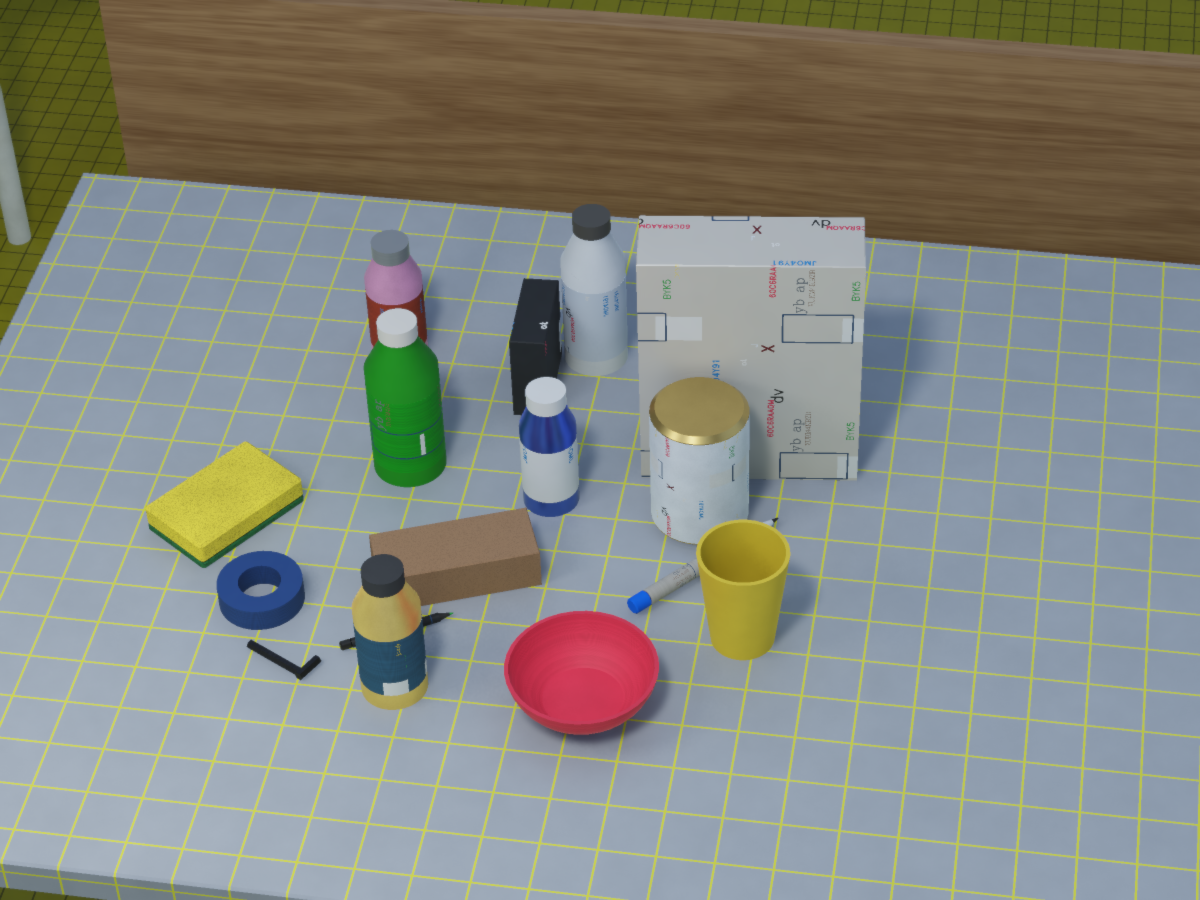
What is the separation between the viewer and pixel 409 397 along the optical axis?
2204 mm

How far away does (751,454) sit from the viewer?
2.244 meters

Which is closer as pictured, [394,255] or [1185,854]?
[1185,854]

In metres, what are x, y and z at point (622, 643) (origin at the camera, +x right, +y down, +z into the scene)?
(0.016, 0.139, 2.108)

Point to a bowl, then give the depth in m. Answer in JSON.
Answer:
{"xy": [581, 671], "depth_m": 2.113}

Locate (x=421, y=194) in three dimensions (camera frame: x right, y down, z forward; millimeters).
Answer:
(-164, -234, 2694)

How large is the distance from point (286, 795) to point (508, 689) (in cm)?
18.0

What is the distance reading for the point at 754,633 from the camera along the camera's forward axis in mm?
2099

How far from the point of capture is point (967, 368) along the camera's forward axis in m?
2.350

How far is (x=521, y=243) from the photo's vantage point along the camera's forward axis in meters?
2.484

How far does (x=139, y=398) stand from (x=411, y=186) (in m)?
0.440

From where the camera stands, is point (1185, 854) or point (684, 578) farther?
point (684, 578)

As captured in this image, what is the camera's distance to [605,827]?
2.010m

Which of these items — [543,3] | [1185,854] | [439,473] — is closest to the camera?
[1185,854]

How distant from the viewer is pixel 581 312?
2.313 metres

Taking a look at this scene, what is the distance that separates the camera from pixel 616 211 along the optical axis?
2.669 metres

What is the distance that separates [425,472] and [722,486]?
24.3 centimetres

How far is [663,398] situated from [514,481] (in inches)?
6.41
